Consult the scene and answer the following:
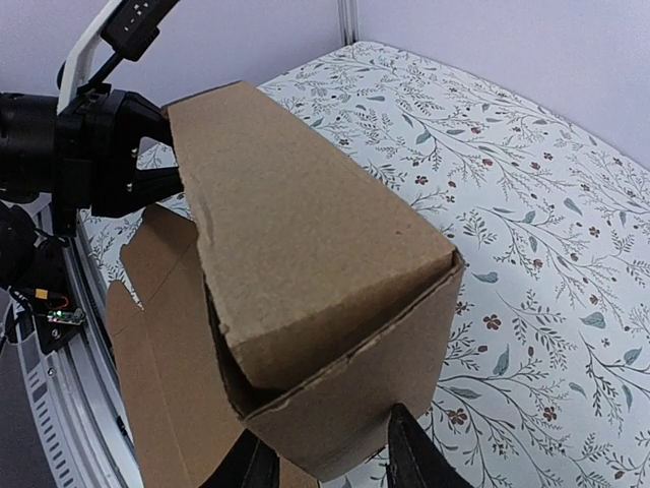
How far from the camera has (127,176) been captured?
0.169m

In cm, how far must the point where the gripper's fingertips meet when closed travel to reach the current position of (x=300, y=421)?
3.2

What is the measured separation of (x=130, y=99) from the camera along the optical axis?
167 mm

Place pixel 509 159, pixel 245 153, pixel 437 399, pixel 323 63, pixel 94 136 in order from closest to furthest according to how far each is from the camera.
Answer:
pixel 245 153
pixel 94 136
pixel 437 399
pixel 509 159
pixel 323 63

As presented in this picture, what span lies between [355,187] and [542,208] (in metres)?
0.387

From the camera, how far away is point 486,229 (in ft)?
1.189

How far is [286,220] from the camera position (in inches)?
3.03

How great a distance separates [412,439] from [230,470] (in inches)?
1.65

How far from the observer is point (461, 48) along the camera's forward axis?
56.9 cm

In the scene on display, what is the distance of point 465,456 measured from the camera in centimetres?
22.8

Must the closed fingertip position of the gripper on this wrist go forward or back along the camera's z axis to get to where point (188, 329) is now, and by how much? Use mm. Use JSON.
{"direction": "forward", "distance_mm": 108}

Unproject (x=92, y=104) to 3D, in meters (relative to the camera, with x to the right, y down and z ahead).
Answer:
(-0.119, -0.070, 0.139)

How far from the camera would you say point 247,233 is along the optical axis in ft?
0.243

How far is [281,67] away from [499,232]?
0.578 metres

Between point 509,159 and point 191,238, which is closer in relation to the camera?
point 191,238

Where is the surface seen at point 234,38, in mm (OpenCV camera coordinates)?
(-177, -390, 571)

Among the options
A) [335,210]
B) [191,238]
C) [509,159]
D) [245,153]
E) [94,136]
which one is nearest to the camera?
[335,210]

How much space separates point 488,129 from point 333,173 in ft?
1.574

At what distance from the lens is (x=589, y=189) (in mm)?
382

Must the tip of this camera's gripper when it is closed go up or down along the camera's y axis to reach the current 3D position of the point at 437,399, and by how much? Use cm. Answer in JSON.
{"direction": "down", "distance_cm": 8.0}

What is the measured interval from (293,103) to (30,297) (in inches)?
19.50

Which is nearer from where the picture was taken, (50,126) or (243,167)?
(243,167)

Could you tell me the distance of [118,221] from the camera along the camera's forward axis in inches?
17.04

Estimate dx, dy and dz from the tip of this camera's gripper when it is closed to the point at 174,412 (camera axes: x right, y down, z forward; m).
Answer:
(-0.094, 0.051, 0.086)

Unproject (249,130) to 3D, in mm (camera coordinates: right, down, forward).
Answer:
(-28, -40, 120)

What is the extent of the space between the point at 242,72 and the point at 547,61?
0.577 metres
